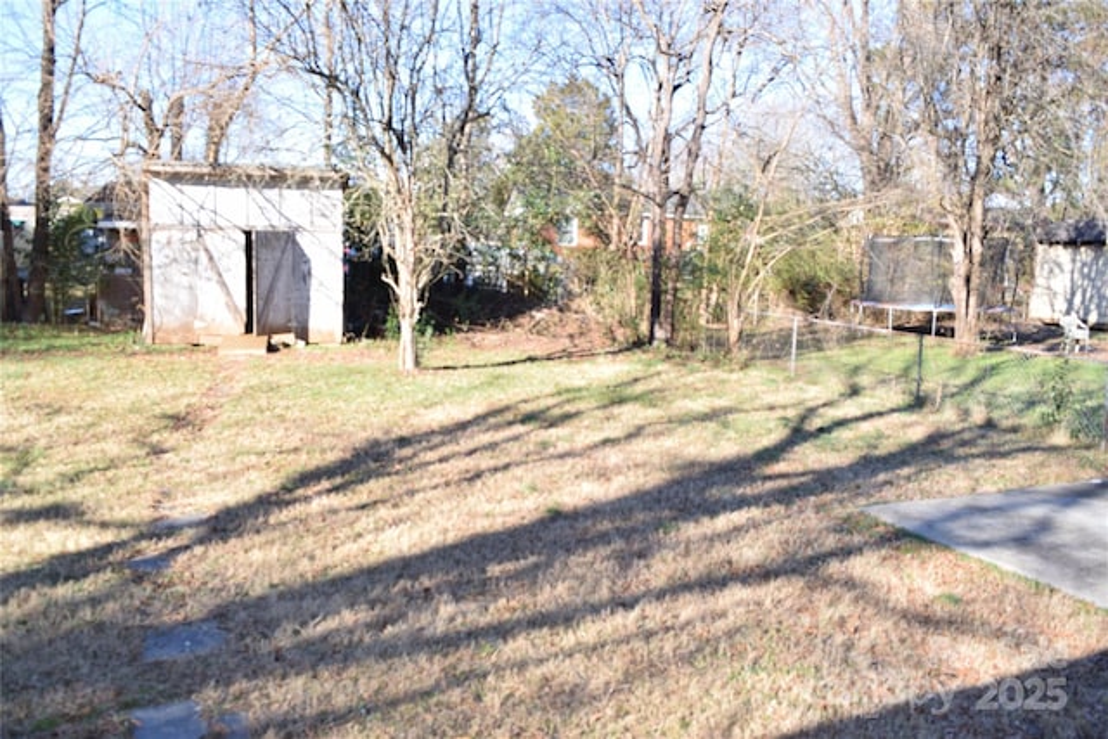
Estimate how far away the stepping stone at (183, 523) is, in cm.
546.5
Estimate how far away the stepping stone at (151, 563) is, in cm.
476.6
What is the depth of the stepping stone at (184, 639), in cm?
381.8
